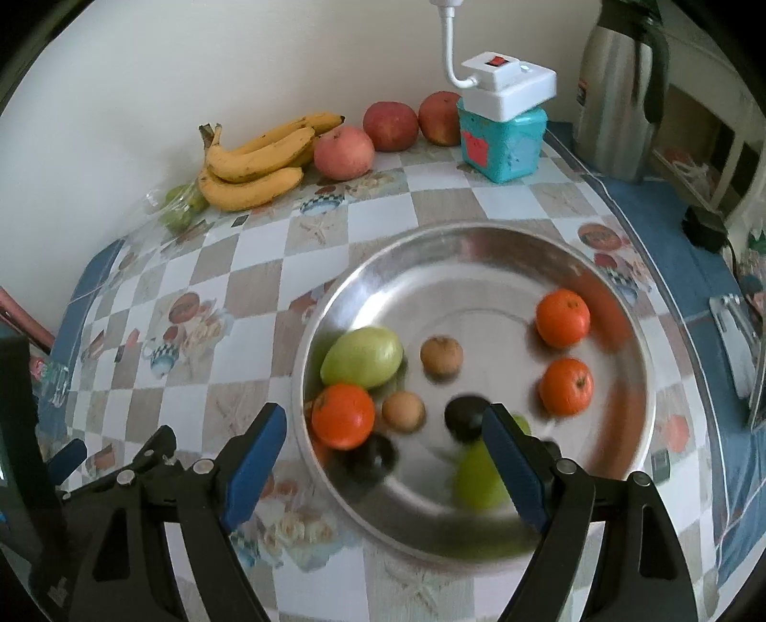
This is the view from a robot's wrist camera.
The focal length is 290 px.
**Moving the small brown fruit at [402, 409] horizontally to reach the orange at [562, 316]: right or left?
[A] left
[B] right**
B

**Based on the image, is the small brown fruit at [402, 409] less than 0.01 metres across?
[A] Yes
[B] No**
B

